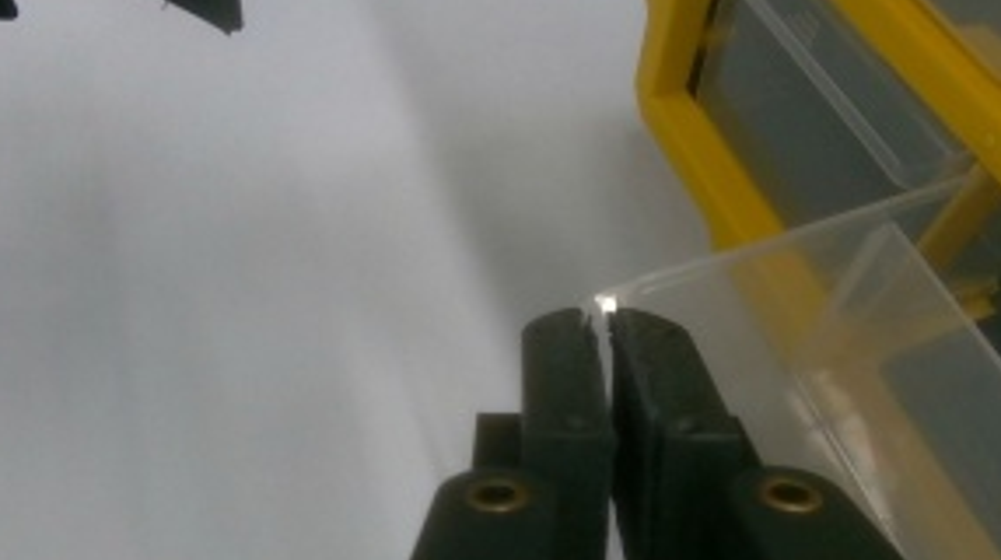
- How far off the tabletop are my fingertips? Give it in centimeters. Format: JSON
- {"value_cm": 13.6}
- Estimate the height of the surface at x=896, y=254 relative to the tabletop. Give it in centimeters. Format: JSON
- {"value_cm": 9.8}
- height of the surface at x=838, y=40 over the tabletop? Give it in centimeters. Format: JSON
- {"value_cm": 10.3}
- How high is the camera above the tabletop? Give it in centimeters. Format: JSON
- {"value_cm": 23.6}
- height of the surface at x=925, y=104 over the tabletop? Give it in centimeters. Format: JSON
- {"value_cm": 10.9}
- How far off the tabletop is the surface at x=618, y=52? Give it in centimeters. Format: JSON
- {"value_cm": 0.0}
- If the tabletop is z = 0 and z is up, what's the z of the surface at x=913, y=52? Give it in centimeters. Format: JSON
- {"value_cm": 11.8}
